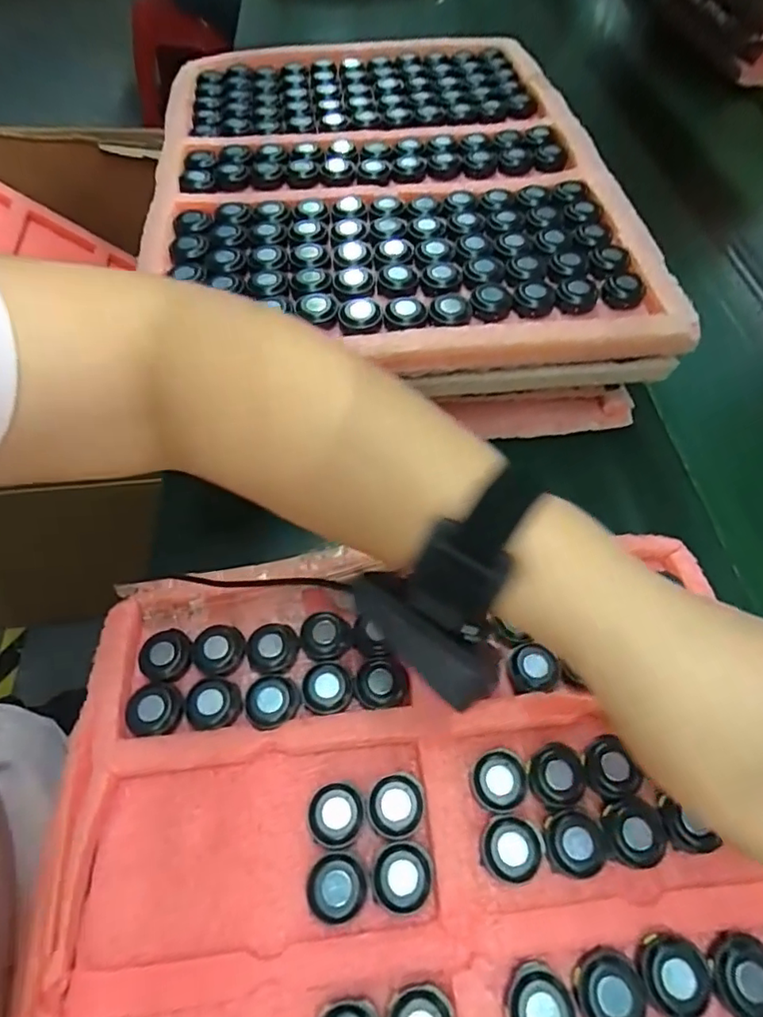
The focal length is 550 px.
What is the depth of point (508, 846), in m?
0.271
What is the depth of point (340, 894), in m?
0.259
